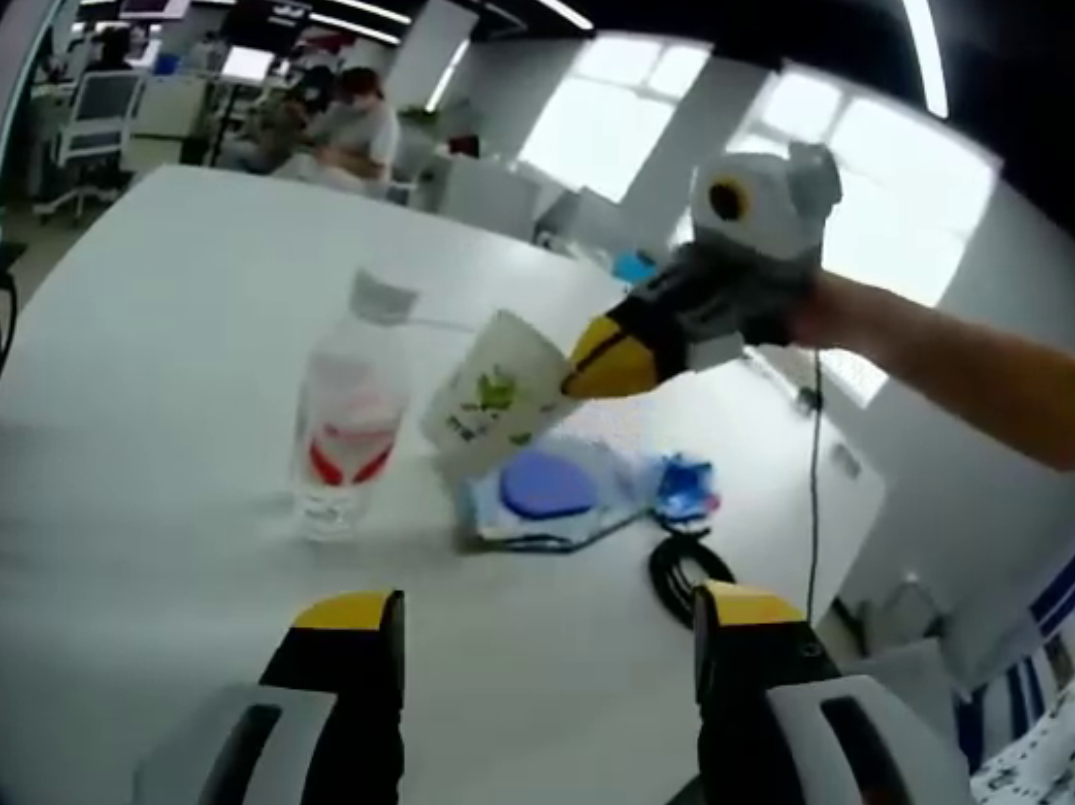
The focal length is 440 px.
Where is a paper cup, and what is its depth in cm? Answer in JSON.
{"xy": [502, 401], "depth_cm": 22.3}
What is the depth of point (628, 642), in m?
0.301
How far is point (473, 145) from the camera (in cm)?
294.7
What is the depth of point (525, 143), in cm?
406.3
